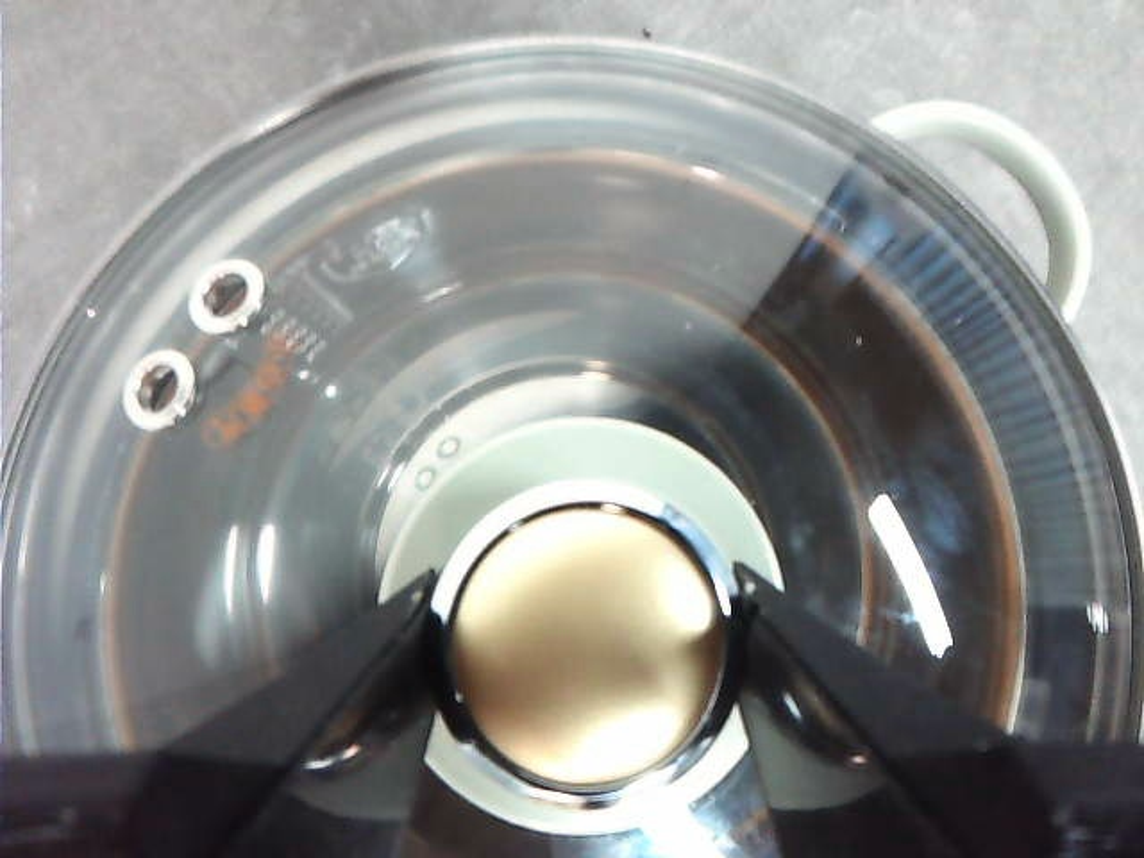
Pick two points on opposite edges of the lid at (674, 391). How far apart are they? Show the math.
True size ≈ 22.5 cm
Endpoints: (32, 401), (1091, 386)
Size in the image = √((1091 − 32)² + (401 − 386)²) = 1059 px
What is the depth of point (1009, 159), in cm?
20.4
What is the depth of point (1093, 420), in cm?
17.8
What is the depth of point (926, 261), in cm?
18.8
